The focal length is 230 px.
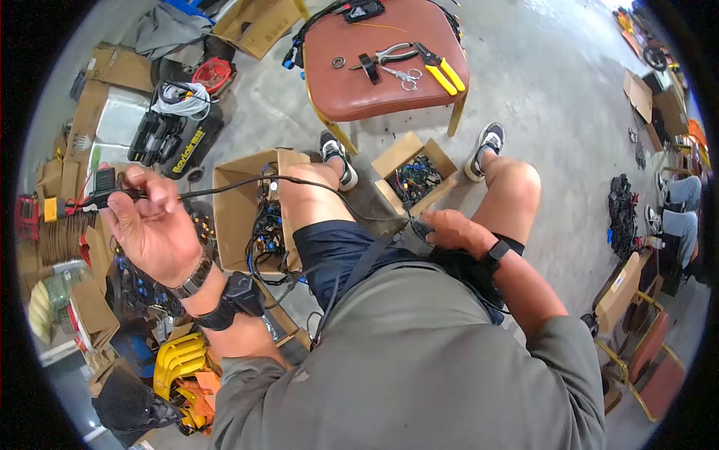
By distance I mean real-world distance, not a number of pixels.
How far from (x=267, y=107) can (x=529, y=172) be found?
1131mm

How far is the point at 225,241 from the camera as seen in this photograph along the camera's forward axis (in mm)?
800

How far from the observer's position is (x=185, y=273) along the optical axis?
0.177 m

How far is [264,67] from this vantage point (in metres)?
0.936

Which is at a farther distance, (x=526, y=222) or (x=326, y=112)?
(x=326, y=112)

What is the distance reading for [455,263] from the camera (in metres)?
0.462

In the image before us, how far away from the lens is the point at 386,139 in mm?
882

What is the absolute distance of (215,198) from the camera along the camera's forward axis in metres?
0.735

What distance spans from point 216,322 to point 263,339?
8.2cm

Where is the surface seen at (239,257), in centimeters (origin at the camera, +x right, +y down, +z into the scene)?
(-53.5, 12.0, 87.2)

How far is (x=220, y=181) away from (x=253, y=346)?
747mm

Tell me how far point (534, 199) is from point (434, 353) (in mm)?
386

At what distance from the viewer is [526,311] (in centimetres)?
28.1

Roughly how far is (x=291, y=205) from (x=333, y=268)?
0.159m

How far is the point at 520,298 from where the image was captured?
0.953ft

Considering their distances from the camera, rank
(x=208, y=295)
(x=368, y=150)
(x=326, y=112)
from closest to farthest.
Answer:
1. (x=208, y=295)
2. (x=326, y=112)
3. (x=368, y=150)

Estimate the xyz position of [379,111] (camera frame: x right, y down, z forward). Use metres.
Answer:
(0.031, -0.261, 0.465)

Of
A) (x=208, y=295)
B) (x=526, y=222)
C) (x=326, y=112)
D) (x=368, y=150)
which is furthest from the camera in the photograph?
(x=368, y=150)

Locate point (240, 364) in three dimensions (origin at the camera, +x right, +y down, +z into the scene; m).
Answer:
(-0.172, 0.187, 0.241)

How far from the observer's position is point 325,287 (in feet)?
1.554

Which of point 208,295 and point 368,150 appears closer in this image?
point 208,295

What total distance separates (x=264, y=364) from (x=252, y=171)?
746mm
